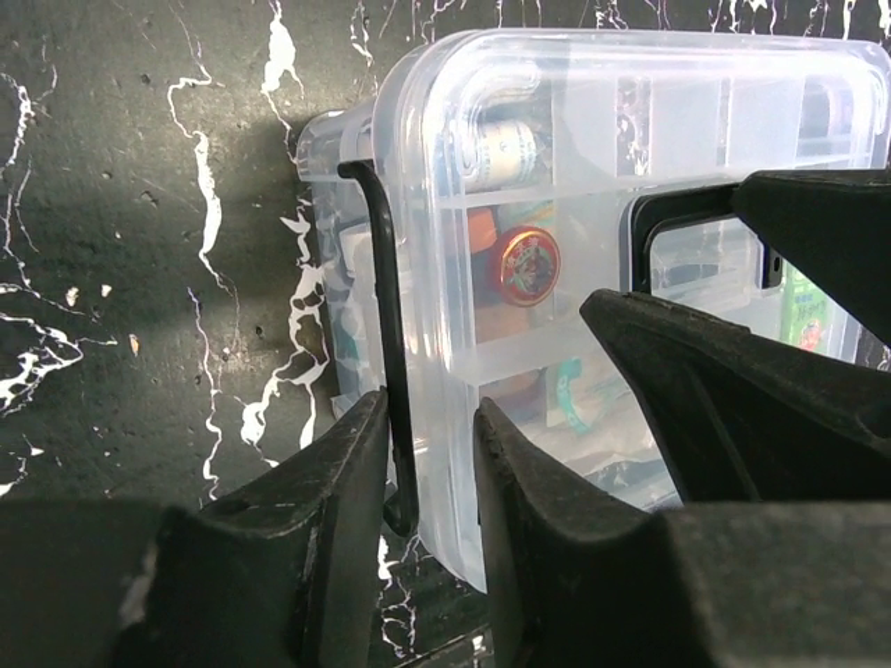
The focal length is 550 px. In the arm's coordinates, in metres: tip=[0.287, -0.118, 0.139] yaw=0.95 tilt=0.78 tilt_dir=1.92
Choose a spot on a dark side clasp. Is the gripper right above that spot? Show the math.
Dark side clasp: at (391, 347)
Going straight down, the gripper lands at: (427, 406)
Gap right in the picture ~ -0.011 m
Gap up in the picture ~ 0.018 m
Picture right, in the arm's axes = (cos(yaw), sin(yaw)) = (cos(0.95), sin(0.95)) = (0.582, 0.813)
Picture up, in the arm's axes = (-sin(yaw), cos(yaw)) = (-0.813, 0.582)
Move = gap right * picture right + gap up * picture up = -0.011 * (0.582, 0.813) + 0.018 * (-0.813, 0.582) = (-0.021, 0.002) m
Goal = tip + move = (0.287, -0.118) + (-0.021, 0.002) = (0.266, -0.116) m
Length of the move = sqrt((-0.021)**2 + 0.002**2) = 0.021 m
Lined up (within 0.02 m)? 0.021 >= 0.02, so no
